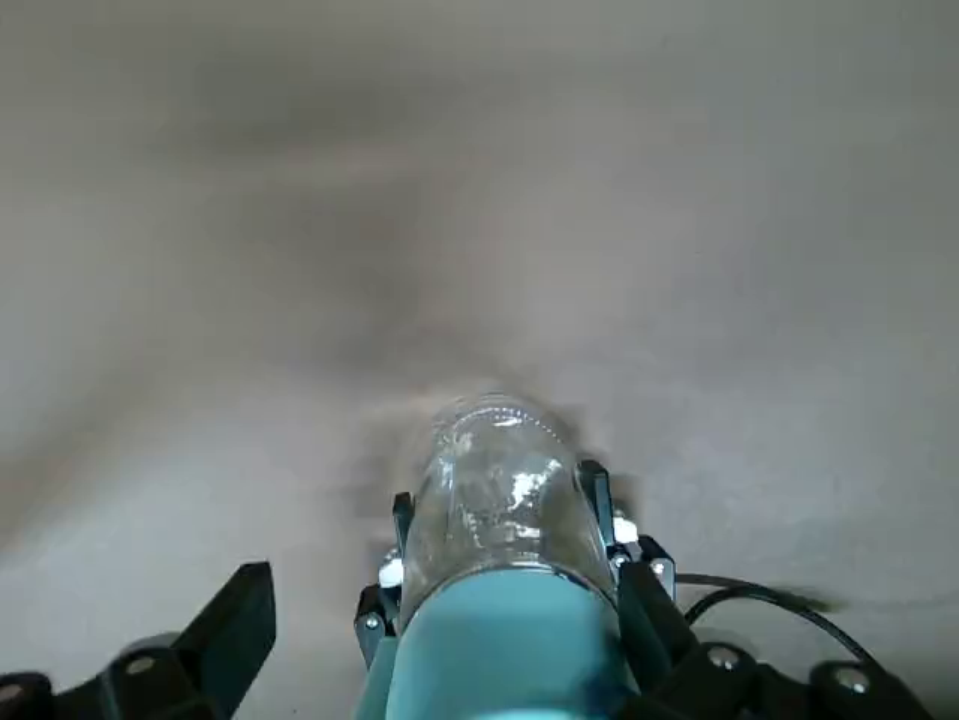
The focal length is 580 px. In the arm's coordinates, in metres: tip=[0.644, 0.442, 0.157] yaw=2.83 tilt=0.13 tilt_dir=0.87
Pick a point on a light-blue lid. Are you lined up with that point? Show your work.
Light-blue lid: at (502, 647)
Where the gripper would land: (476, 420)
Error right in the image ≈ 0.015 m
Error up in the image ≈ -0.008 m
Image right, in the arm's axes = (cos(yaw), sin(yaw)) = (cos(2.83), sin(2.83)) = (-0.952, 0.307)
Image up, in the arm's axes = (-sin(yaw), cos(yaw)) = (-0.307, -0.952)
Move = error right × image right + error up × image up = 0.015 × (-0.952, 0.307) + (-0.008) × (-0.307, -0.952) = (-0.012, 0.012) m
Target = tip + move = (0.644, 0.442) + (-0.012, 0.012) = (0.632, 0.454) m
Length of the move = √((-0.012)² + 0.012²) = 0.017 m
Lined up (within 0.02 m)? 0.017 < 0.02, so yes
